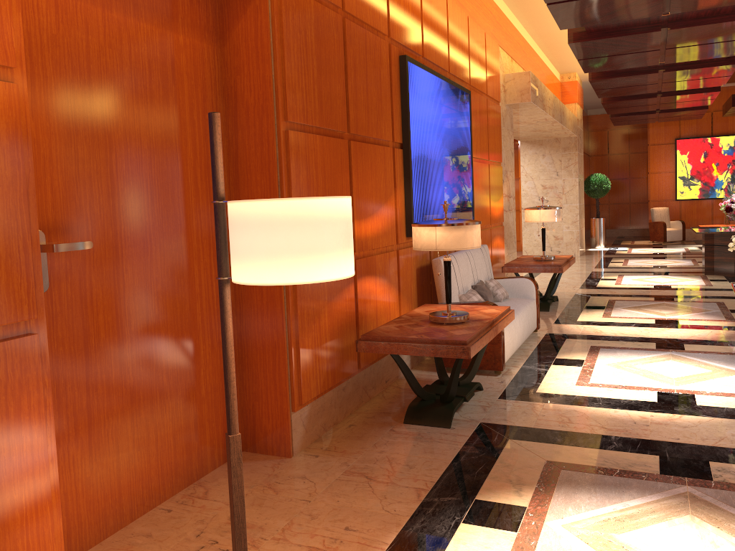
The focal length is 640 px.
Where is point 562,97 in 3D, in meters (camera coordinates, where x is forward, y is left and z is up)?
(14.51, -4.45, 3.47)

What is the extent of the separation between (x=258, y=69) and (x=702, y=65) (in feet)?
28.8

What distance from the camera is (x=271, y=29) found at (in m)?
3.45

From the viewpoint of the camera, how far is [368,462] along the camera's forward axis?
3.49m

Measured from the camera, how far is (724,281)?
970 centimetres

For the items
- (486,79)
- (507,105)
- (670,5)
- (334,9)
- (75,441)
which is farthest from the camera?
(507,105)

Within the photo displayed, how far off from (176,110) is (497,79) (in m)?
5.99

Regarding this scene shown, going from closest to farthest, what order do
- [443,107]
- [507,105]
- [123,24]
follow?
[123,24] < [443,107] < [507,105]

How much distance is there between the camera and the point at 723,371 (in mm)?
4920

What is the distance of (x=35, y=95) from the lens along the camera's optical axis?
8.16 feet

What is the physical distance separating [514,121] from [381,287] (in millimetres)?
7285

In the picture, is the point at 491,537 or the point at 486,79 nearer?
the point at 491,537

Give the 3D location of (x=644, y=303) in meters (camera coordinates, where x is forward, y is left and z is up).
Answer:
(8.12, -3.54, -0.68)

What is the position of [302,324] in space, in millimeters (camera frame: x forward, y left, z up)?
(3630, 371, -426)

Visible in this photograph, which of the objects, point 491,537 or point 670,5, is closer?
point 491,537

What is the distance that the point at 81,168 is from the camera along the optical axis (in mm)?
2686

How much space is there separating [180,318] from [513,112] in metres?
7.77

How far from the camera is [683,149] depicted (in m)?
17.8

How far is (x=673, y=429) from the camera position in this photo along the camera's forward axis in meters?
3.78

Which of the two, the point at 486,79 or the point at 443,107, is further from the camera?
the point at 486,79

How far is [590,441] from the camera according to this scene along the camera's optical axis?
3.65 metres

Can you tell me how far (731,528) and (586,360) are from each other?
2.81 meters

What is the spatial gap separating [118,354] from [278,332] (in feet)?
3.07
